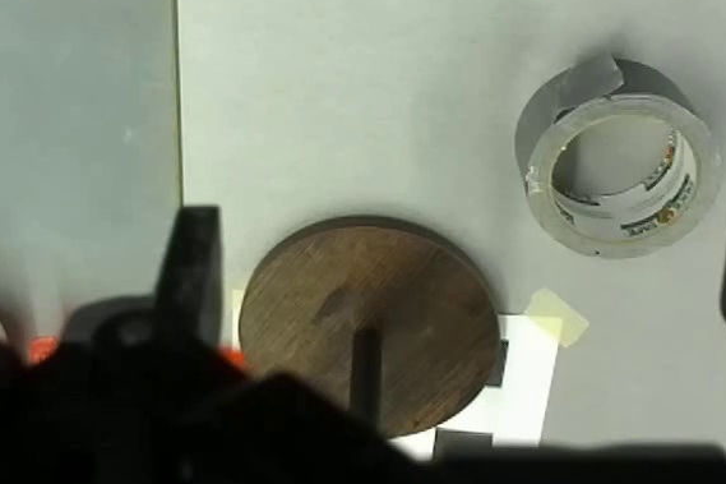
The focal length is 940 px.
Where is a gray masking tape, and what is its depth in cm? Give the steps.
Location: (633, 221)
Opposite edges: (551, 81), (674, 240)
Apparent size = sqrt((674 - 551)**2 + (240 - 81)**2) = 201 px
True size ~ 11.0 cm
Depth = focal length * true size / apparent size = 940 * 11.0 / 201 = 51.4 cm
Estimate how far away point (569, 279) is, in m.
0.59
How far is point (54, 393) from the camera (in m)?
0.11
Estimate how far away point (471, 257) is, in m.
0.59
